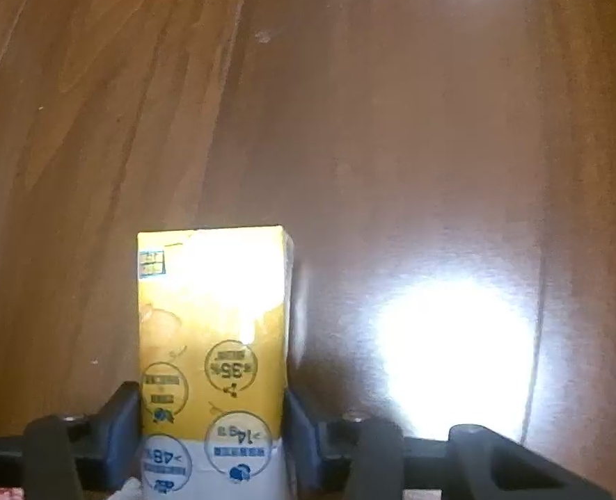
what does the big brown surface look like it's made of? It looks like wood, with visible grain and a glossy finish.
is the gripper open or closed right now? It looks closed on the yellow and white carton, with a black finger on each side.
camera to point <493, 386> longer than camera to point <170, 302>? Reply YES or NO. YES
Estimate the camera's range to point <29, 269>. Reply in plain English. The camera is 214 mm from point <29, 269>.
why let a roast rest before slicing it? Resting helps the meat hold on to its juices so less runs out when you cut it.
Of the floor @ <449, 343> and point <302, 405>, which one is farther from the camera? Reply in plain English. Looks like the floor @ <449, 343>.
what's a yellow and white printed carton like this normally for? Packaging a product, likely food or drink
